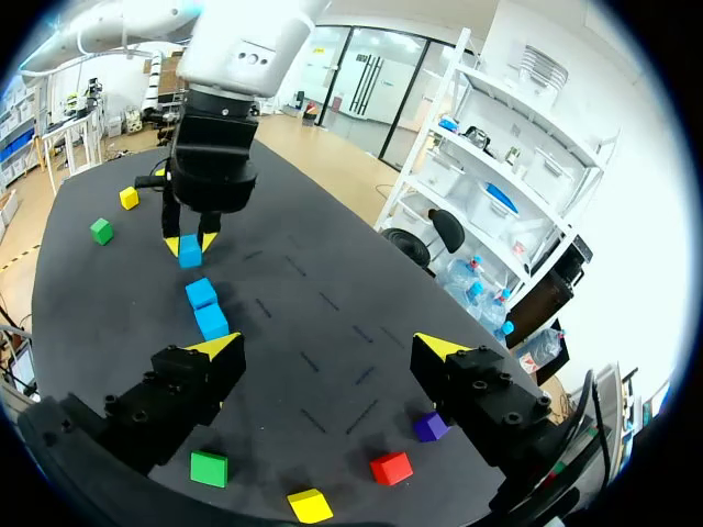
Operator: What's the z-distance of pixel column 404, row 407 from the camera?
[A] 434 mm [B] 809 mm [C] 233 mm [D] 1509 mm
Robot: [C]
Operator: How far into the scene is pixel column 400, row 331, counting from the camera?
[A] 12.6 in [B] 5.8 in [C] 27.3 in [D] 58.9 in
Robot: [A]
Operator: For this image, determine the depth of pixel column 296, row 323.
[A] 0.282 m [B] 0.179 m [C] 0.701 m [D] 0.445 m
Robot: [A]
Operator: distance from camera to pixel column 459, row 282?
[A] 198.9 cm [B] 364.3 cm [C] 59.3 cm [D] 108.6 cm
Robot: [D]
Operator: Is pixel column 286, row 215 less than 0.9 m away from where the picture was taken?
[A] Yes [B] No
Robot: [A]
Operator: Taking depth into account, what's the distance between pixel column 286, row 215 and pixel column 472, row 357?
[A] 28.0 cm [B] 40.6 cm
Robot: [B]
